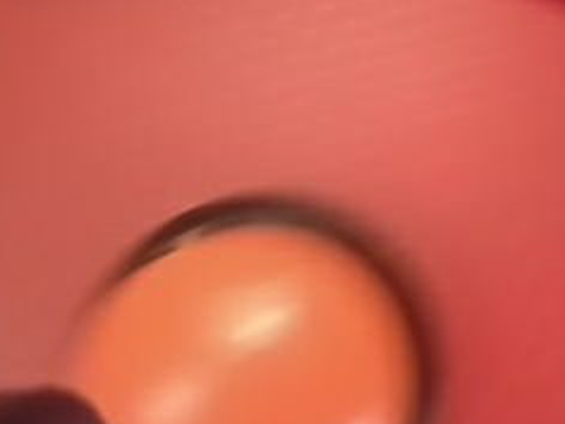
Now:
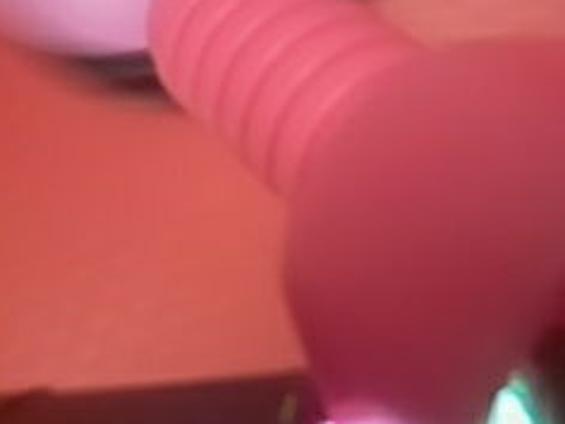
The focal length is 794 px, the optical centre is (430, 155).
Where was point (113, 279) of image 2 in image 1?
out of view
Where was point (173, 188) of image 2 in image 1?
[57, 37]
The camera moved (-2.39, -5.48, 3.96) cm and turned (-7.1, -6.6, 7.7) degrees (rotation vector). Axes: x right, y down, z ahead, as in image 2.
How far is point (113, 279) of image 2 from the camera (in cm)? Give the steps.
In image 1: out of view, so can't triangulate
Estimated depth ≈ 18.5 cm
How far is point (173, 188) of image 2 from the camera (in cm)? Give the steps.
In image 1: (57, 37)
Lens distortion: too large to triangulate
Estimated depth ≈ 18.3 cm
